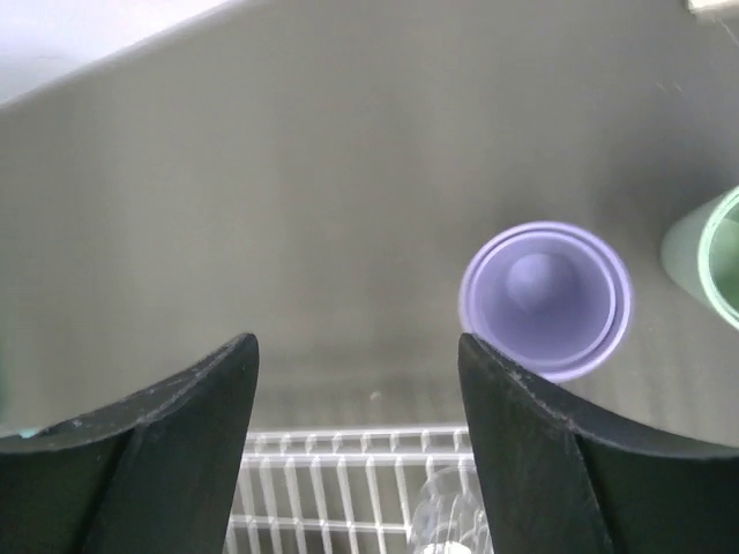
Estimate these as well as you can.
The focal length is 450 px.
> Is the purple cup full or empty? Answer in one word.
Empty
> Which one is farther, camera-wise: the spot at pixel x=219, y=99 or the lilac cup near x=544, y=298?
Between the lilac cup near x=544, y=298 and the spot at pixel x=219, y=99, the one that lies farther from the camera is the spot at pixel x=219, y=99.
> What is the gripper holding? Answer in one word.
Nothing
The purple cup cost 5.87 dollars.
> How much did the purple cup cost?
The purple cup cost 5.87 dollars.
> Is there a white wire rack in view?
Yes, there is.
